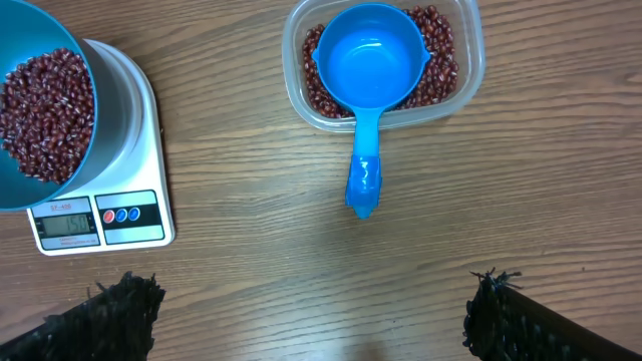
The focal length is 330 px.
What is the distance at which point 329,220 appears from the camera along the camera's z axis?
0.344 m

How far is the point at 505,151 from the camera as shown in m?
0.328

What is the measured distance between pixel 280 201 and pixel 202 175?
0.089m

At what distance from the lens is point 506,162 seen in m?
0.328

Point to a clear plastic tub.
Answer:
(471, 49)

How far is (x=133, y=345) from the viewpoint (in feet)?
0.276

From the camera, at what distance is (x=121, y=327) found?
0.079 m

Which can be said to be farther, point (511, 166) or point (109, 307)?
point (511, 166)

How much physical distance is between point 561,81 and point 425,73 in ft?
0.492

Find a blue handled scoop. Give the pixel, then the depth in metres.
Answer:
(371, 61), 0.299 metres

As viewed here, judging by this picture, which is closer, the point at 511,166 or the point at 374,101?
the point at 374,101

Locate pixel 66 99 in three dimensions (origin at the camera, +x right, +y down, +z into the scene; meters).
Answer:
(-0.230, -0.073, 0.295)

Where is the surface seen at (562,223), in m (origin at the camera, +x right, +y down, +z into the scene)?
(0.248, 0.045, 0.328)

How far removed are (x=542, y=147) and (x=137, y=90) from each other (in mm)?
410

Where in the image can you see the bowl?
[11,20]

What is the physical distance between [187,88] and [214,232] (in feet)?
0.515

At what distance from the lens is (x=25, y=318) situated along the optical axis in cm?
37.4

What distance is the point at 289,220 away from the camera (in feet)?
1.139

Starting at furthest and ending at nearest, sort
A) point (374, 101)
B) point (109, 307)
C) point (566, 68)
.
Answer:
point (566, 68) > point (374, 101) > point (109, 307)

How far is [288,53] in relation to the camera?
26.6cm
